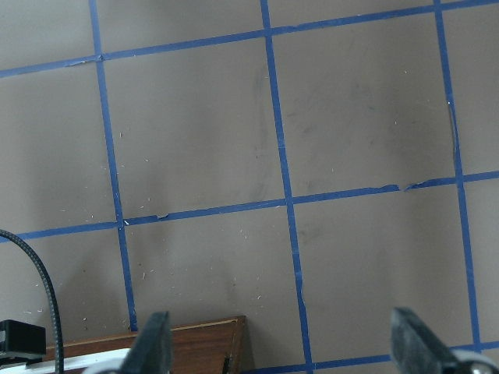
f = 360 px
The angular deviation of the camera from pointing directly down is 3 degrees.
